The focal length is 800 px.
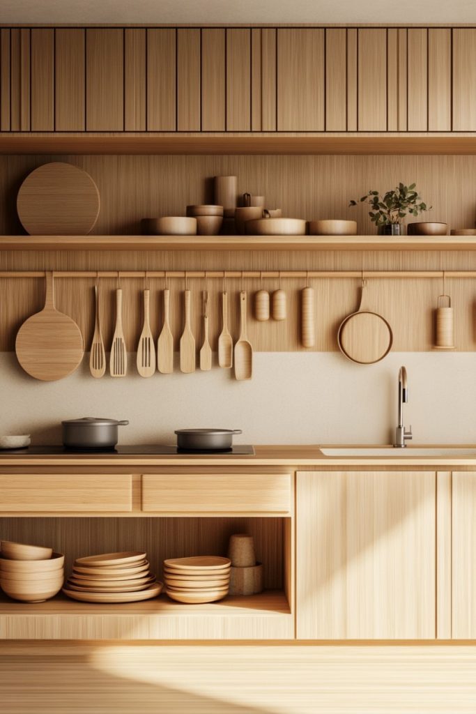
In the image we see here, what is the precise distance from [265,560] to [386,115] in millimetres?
2012

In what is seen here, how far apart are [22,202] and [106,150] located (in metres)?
0.45

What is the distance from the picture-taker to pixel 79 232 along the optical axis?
12.0 ft

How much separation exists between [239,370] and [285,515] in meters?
0.79

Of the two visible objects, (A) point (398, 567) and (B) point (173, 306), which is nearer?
(A) point (398, 567)

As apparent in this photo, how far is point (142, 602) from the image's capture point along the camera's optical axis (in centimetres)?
332

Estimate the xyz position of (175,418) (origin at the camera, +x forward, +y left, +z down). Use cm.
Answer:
(372, 29, 29)

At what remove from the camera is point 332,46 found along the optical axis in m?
3.38

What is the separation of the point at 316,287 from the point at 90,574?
1.61m

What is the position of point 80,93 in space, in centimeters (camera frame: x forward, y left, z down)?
(337, 66, -110)

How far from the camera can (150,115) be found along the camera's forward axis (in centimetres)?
336

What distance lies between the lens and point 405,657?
10.4ft

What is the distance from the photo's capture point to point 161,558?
12.0 feet

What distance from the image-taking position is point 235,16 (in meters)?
3.36

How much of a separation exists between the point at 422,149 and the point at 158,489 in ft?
6.24

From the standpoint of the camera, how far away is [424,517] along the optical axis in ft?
10.3

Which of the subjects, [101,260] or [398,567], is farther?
[101,260]

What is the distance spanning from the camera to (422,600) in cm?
314

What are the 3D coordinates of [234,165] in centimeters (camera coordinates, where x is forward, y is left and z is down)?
(373, 2, -89)

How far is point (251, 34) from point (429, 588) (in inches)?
93.5
